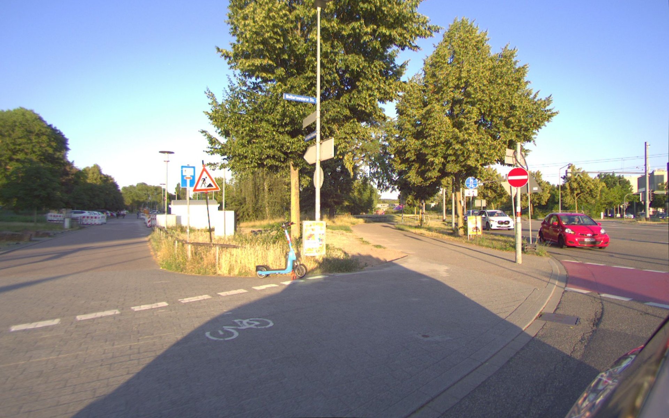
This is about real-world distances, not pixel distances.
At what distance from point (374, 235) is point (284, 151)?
796 cm

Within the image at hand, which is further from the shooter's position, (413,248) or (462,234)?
(462,234)

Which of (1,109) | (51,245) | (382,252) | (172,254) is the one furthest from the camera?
(1,109)

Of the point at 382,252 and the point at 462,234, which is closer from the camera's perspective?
the point at 382,252

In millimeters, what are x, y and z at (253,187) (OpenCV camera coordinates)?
(-7343, -1598, 33130)

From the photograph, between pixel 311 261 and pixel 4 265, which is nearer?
pixel 311 261

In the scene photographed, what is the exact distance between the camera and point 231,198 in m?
36.0

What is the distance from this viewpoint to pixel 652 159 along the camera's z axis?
126 feet

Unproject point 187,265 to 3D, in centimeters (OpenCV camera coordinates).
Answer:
(-382, 155, 929)

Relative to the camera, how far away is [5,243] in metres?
16.2

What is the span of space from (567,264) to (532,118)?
974 cm

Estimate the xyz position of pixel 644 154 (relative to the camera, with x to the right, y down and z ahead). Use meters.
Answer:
(35.19, -5.46, 38.66)

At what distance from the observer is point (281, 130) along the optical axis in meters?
12.7

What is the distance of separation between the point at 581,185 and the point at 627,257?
6725 centimetres

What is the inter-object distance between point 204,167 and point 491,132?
15335 millimetres

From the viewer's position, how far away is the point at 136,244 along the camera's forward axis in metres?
17.6

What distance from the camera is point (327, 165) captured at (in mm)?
28898

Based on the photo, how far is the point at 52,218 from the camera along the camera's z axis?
131 feet

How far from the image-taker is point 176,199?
28.9 m

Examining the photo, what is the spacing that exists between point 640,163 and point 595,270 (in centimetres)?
4187

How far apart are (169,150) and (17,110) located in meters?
86.5

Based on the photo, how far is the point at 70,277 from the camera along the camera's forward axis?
8.17 metres

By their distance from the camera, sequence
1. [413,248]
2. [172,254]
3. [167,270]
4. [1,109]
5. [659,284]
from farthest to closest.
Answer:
[1,109], [413,248], [172,254], [167,270], [659,284]
